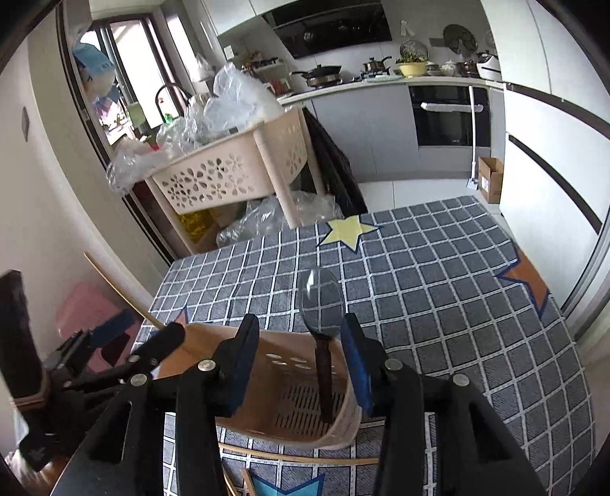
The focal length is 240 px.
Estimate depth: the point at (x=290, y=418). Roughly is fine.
21 cm, roughly.
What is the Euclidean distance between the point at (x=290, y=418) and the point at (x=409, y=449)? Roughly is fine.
roughly 22 cm
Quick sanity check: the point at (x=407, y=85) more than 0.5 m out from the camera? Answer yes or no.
yes
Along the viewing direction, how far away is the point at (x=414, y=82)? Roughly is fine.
The depth is 115 cm.
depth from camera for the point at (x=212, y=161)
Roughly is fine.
44 cm or so.
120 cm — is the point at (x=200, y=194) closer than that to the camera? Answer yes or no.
yes
